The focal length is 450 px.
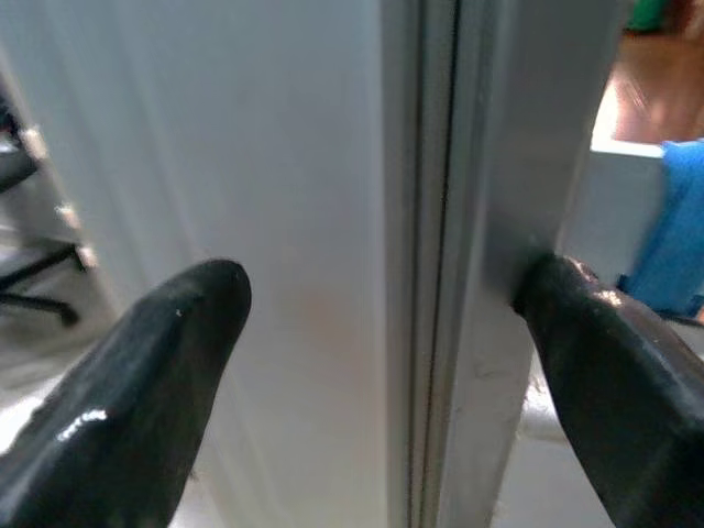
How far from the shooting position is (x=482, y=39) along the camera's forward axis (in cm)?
6.9

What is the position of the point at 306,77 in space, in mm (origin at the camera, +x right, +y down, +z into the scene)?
(-9, -35, 87)

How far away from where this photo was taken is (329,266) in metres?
0.11

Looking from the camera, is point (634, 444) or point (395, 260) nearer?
point (634, 444)

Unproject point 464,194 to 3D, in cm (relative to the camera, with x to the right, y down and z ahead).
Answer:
(2.1, -1.2, 8.5)

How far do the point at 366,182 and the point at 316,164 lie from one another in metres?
0.01

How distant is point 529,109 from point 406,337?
0.06 meters

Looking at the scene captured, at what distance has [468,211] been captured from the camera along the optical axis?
3.40 inches

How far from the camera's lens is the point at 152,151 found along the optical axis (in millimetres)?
117

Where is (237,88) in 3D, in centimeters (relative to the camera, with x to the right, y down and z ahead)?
(-2.5, -3.6, 9.5)

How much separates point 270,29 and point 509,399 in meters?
0.12

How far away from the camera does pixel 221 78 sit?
95mm

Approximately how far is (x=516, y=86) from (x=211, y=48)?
6.1cm

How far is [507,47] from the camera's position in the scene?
6.9 centimetres

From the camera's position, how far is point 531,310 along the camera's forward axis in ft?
0.30

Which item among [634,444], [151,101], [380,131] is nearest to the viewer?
[634,444]

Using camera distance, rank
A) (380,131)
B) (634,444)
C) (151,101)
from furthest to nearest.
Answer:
(151,101), (380,131), (634,444)

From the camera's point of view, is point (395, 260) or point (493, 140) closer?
point (493, 140)

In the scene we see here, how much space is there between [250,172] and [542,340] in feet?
0.24

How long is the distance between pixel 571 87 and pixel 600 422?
2.22 inches

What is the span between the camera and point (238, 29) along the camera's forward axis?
0.09 metres

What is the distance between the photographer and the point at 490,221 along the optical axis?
86 millimetres

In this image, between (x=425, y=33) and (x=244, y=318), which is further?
(x=244, y=318)
